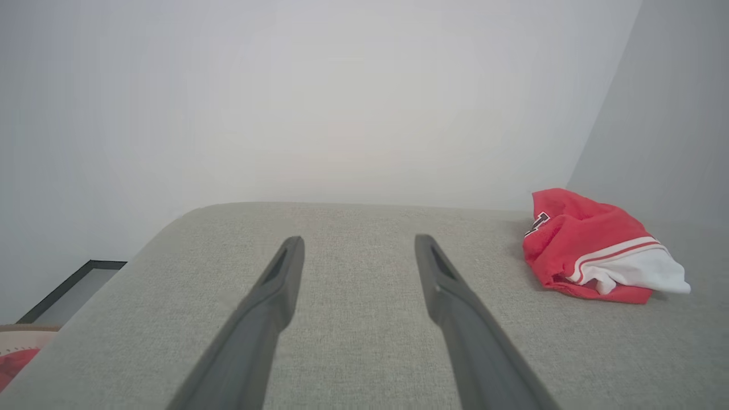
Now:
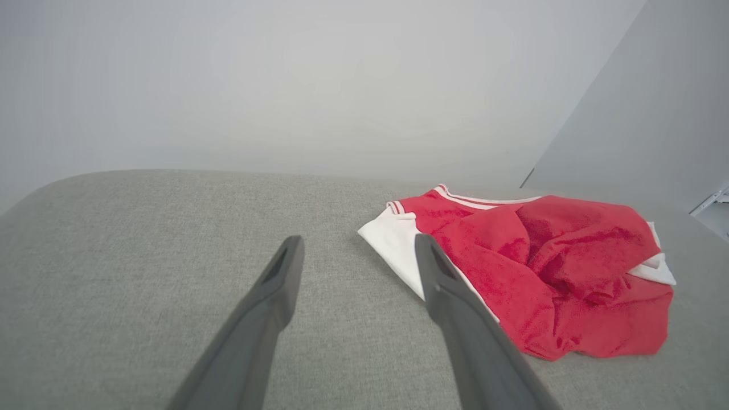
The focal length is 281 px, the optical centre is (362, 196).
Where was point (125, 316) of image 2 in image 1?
[249, 265]
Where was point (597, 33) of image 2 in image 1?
[574, 74]
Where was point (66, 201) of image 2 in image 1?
[201, 217]
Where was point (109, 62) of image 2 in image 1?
[217, 139]
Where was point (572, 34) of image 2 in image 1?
[552, 77]
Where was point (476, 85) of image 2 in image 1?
[481, 126]
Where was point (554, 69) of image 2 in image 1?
[545, 105]
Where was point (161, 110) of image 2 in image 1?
[248, 170]
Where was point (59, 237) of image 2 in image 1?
[202, 232]
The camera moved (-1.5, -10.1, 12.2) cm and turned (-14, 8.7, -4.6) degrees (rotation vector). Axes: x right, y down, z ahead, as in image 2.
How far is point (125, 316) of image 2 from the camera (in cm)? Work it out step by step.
In image 1: (249, 265)
Lens distortion: too large to triangulate
Estimated depth: about 20.1 cm
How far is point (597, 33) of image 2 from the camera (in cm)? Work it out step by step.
In image 1: (574, 74)
Lens distortion: too large to triangulate
Estimated depth: about 51.8 cm
